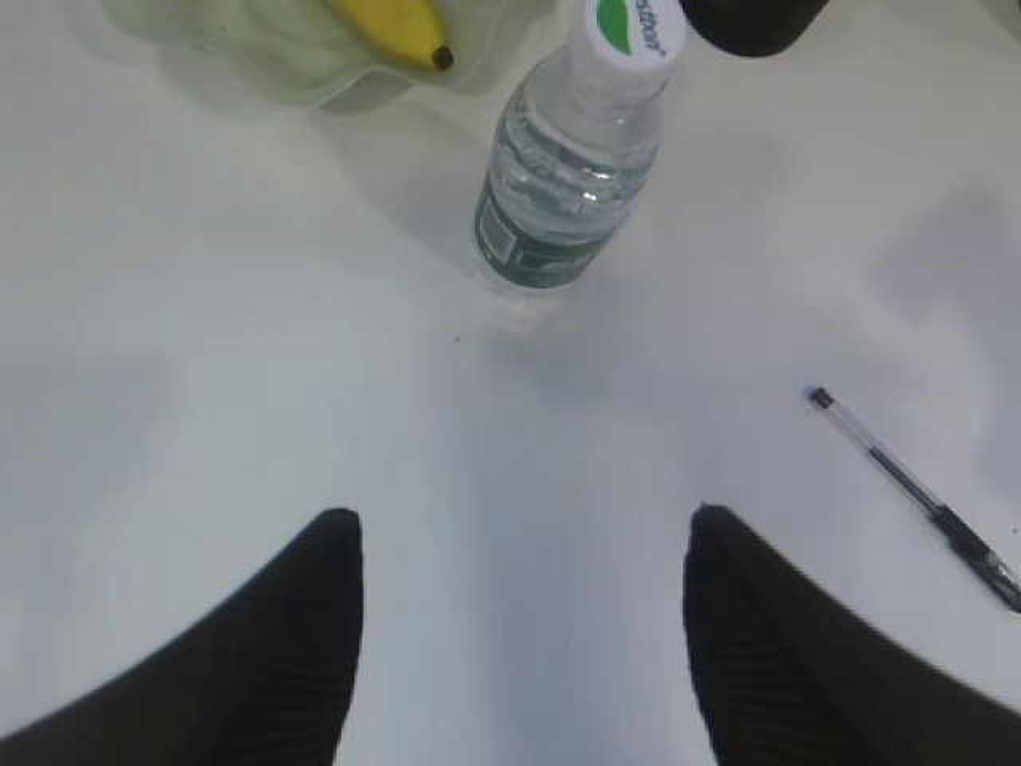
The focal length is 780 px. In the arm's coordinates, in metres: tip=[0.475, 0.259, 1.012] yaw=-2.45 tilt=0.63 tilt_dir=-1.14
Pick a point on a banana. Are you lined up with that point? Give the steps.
Banana: pixel (402, 27)
Where the gripper would land if lowered straight down: (417, 554)
Error right in the image ≈ -0.017 m
Error up in the image ≈ 0.227 m
Image right, in the arm's axes = (cos(yaw), sin(yaw)) = (cos(-2.45), sin(-2.45)) = (-0.770, -0.638)
Image up, in the arm's axes = (-sin(yaw), cos(yaw)) = (0.638, -0.770)
Move = error right · image right + error up · image up = -0.017 · (-0.770, -0.638) + 0.227 · (0.638, -0.770) = (0.158, -0.164) m
Target = tip + move = (0.475, 0.259) + (0.158, -0.164) = (0.633, 0.095) m
Length of the move = √(0.158² + (-0.164)²) = 0.228 m
Lined up (within 0.02 m)? 0.228 ≥ 0.02, so no
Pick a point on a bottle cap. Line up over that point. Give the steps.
Bottle cap: pixel (626, 43)
Where the gripper would land if lowered straight down: (417, 554)
Error right in the image ≈ 0.042 m
Error up in the image ≈ 0.140 m
Image right, in the arm's axes = (cos(yaw), sin(yaw)) = (cos(-2.45), sin(-2.45)) = (-0.770, -0.638)
Image up, in the arm's axes = (-sin(yaw), cos(yaw)) = (0.638, -0.770)
Move = error right · image right + error up · image up = 0.042 · (-0.770, -0.638) + 0.140 · (0.638, -0.770) = (0.057, -0.135) m
Target = tip + move = (0.475, 0.259) + (0.057, -0.135) = (0.532, 0.124) m
Length of the move = √(0.057² + (-0.135)²) = 0.147 m
Lined up before moving (within 0.02 m)? 0.147 ≥ 0.02, so no
